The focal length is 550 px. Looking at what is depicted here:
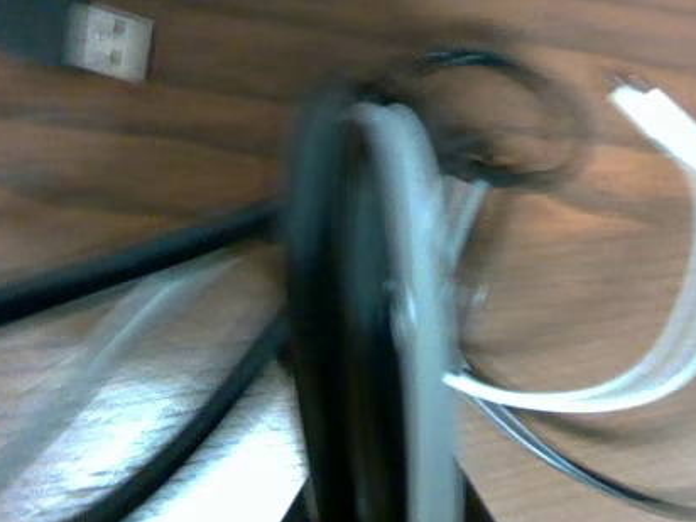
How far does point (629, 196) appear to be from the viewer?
0.519 feet

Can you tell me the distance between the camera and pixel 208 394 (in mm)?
135

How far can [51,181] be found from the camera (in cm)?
12.2

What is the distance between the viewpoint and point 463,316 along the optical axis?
0.149 m

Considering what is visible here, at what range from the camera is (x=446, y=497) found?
0.219 feet

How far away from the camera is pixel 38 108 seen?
0.120m

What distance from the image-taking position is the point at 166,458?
0.134 m

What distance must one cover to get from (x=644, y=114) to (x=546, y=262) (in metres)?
0.054

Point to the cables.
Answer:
(411, 296)

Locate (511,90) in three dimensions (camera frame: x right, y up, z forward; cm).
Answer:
(4.4, 4.6, 14.5)

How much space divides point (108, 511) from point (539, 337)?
12.0cm

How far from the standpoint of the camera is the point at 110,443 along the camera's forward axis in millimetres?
131

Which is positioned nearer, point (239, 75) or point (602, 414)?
point (239, 75)

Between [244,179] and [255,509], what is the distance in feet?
0.272

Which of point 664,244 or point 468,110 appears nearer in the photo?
point 468,110

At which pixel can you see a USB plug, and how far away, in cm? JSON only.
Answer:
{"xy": [81, 34], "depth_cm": 12.0}

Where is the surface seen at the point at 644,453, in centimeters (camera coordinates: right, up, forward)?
(9.7, -6.3, 17.1)

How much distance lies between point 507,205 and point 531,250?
1.5 centimetres

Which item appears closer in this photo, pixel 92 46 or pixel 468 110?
pixel 92 46
